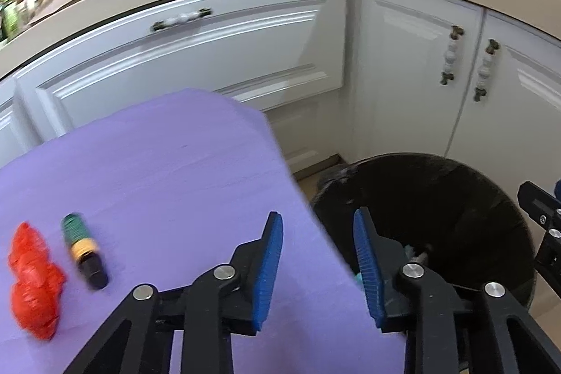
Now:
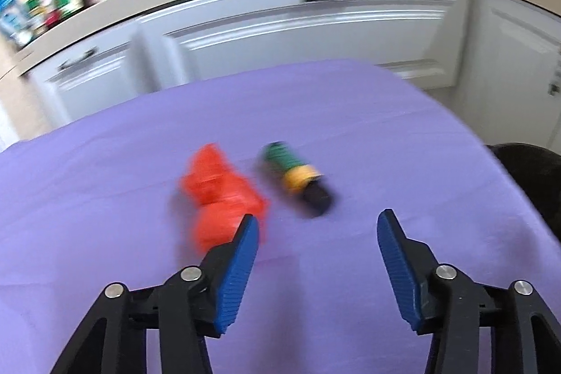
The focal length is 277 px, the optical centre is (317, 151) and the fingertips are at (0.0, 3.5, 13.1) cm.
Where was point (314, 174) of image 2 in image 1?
[86, 250]
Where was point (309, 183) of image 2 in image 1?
[82, 260]
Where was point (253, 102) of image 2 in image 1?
[81, 161]
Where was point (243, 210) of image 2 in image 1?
[29, 290]
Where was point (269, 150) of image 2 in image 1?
[65, 222]
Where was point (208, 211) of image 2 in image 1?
[15, 290]
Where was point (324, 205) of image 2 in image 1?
[99, 279]
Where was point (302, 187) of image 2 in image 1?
[78, 263]
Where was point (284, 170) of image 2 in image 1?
[71, 245]
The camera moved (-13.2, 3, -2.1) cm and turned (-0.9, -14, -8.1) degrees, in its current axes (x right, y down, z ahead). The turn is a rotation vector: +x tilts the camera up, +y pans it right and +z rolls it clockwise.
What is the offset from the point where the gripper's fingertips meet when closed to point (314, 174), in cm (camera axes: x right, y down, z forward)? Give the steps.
Match in image 1: (86, 250)
Lens distortion: too large to triangulate
Estimated depth ≈ 19.5 cm
Right of the camera = (x - centre x) · depth / focal length = (314 - 317) · 19.5 / 277 = -0.2 cm
Down from the camera = (y - centre y) · depth / focal length = (174 - 151) · 19.5 / 277 = 1.6 cm
From the fingertips = (right, down, depth) - fingertips = (-0.2, 1.6, 19.5) - (0.0, 3.5, 13.1) = (-0.2, -1.9, 6.4) cm
Between the fingers? no
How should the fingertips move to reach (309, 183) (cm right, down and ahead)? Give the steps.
Match in image 1: (82, 260)
Lens distortion: too large to triangulate
Estimated depth ≈ 19.1 cm
Right of the camera = (x - centre x) · depth / focal length = (309 - 317) · 19.1 / 277 = -0.6 cm
Down from the camera = (y - centre y) · depth / focal length = (183 - 151) · 19.1 / 277 = 2.2 cm
From the fingertips = (right, down, depth) - fingertips = (-0.6, 2.2, 19.1) - (0.0, 3.5, 13.1) = (-0.6, -1.3, 6.0) cm
Between the fingers? no
